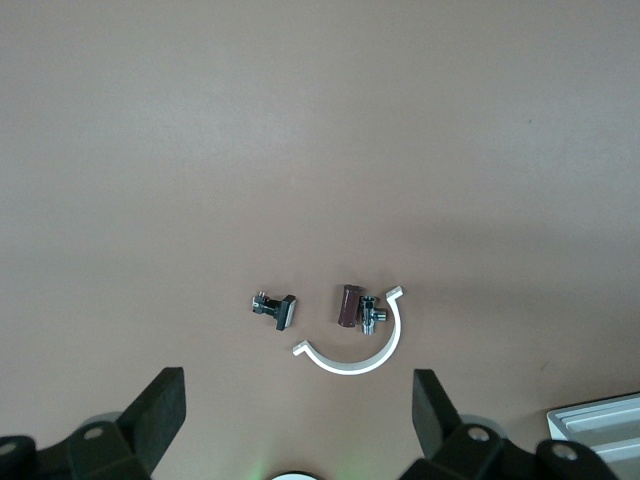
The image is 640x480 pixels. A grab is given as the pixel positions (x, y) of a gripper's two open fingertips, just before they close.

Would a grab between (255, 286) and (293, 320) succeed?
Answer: No

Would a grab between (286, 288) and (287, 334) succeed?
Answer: Yes

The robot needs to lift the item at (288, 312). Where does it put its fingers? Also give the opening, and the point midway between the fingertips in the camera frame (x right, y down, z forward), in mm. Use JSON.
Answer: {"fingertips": [[274, 329], [275, 294]], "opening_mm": 59, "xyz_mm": [-77, 109, 619]}

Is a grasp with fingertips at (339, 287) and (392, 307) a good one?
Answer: No

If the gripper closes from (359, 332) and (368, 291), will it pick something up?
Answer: Yes

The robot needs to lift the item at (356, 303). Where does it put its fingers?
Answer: [[344, 283], [376, 328]]

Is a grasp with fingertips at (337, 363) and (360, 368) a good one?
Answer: No

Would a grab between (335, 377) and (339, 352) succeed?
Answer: Yes

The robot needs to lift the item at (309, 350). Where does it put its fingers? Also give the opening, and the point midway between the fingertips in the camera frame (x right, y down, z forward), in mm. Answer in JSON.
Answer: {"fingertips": [[344, 376], [352, 356]], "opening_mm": 38, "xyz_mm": [42, 199, 632]}

